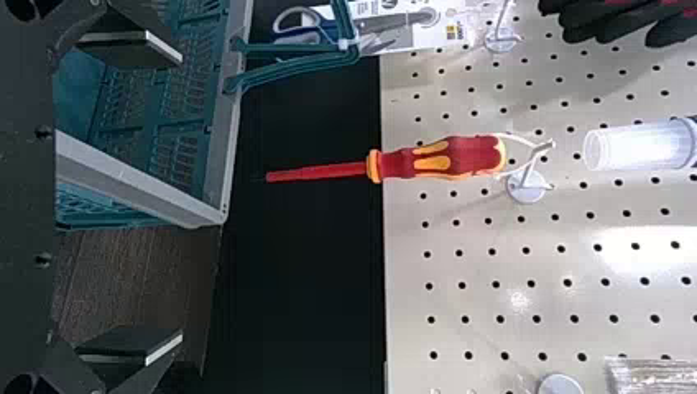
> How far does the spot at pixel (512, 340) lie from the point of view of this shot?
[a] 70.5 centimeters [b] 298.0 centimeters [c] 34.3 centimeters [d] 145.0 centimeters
c
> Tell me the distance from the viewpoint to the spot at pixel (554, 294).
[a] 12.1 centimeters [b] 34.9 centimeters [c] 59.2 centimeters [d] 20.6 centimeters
b
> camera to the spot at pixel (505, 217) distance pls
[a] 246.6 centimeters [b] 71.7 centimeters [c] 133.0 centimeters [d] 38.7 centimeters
d
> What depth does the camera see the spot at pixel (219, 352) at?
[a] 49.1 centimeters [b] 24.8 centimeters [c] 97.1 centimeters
a
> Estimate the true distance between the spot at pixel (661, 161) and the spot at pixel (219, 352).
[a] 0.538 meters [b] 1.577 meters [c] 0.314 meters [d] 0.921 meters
a
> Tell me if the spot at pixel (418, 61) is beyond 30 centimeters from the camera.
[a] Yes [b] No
a
